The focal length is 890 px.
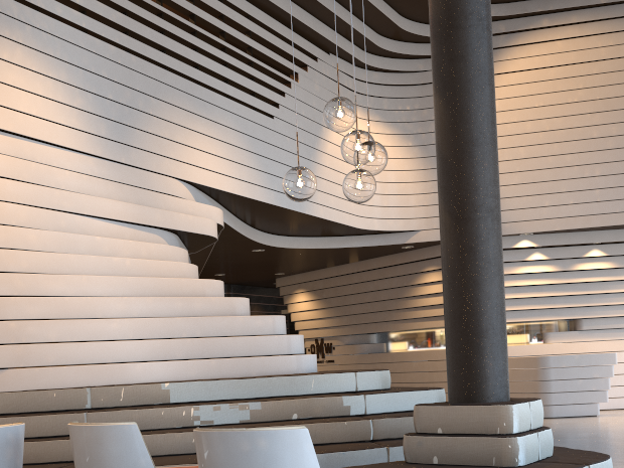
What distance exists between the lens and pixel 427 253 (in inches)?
561

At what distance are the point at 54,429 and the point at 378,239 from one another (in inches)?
316

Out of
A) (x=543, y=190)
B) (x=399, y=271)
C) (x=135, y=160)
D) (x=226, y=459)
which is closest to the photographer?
(x=226, y=459)

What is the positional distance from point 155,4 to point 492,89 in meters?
4.38

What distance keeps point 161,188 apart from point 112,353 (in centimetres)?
222

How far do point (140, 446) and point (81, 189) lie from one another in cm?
364

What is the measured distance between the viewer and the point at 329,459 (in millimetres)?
6096

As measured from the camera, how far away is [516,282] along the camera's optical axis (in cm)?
1377

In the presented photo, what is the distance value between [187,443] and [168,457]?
7.2 inches

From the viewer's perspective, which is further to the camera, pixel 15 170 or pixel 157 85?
pixel 157 85

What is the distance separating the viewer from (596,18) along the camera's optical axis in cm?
1332

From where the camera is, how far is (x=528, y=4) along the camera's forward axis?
527 inches

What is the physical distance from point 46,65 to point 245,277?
1028cm

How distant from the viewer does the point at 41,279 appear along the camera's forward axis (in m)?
6.75

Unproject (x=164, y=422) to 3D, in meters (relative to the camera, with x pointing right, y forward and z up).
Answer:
(-1.11, 6.50, -1.40)

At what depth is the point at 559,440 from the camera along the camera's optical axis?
31.8 feet

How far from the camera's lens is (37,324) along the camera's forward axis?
21.7 feet

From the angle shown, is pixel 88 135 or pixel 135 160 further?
pixel 135 160

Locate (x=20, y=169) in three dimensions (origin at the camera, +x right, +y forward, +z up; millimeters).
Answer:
(-2250, 6895, 496)

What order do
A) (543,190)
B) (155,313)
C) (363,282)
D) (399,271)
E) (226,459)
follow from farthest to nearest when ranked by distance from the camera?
(363,282), (399,271), (543,190), (155,313), (226,459)

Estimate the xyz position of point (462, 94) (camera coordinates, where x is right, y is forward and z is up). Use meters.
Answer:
(0.90, 5.60, 0.82)

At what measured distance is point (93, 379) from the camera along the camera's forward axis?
666 centimetres

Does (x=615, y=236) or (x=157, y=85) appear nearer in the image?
(x=157, y=85)
